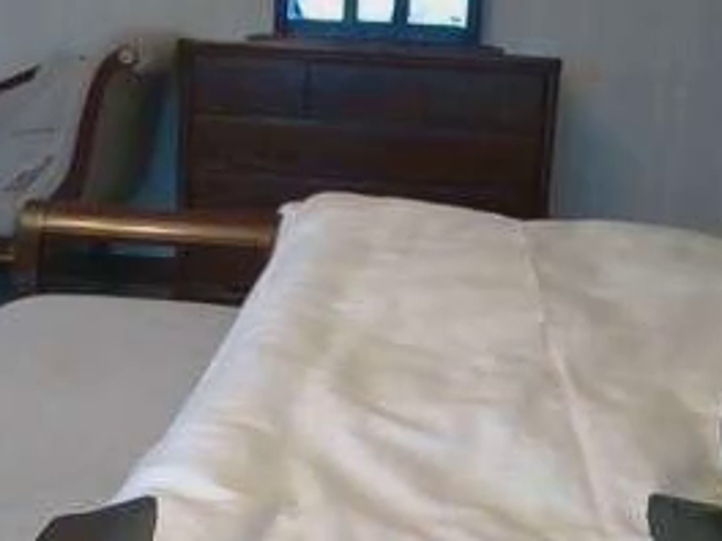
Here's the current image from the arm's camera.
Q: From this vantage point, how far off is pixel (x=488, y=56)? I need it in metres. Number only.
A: 3.236
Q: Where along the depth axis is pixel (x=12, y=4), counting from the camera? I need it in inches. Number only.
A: 148.0
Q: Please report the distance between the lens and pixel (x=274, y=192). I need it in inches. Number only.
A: 132.1
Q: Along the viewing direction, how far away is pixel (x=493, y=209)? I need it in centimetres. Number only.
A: 332.6
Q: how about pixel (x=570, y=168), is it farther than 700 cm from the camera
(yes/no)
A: No.
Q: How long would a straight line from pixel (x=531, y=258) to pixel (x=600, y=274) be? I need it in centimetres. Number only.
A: 9.6
